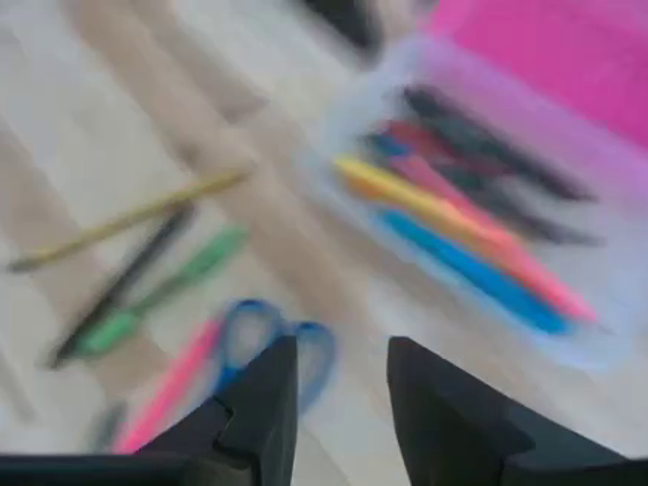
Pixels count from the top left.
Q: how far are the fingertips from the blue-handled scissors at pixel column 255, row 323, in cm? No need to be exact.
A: around 21 cm
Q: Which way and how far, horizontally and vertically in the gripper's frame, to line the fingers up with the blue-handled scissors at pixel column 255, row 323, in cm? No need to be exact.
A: left 4 cm / down 9 cm
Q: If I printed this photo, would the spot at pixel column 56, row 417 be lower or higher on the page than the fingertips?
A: lower
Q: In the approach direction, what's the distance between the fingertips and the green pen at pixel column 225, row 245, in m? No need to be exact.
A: around 0.22 m
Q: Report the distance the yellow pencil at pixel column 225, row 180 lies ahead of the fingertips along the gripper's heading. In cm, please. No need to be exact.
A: around 25 cm
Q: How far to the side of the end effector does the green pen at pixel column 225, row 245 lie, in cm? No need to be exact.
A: left 6 cm
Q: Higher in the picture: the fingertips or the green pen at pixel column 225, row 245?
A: the green pen at pixel column 225, row 245
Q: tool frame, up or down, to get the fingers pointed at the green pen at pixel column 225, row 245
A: down
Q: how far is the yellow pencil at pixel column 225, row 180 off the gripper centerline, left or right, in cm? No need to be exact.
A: left 6 cm
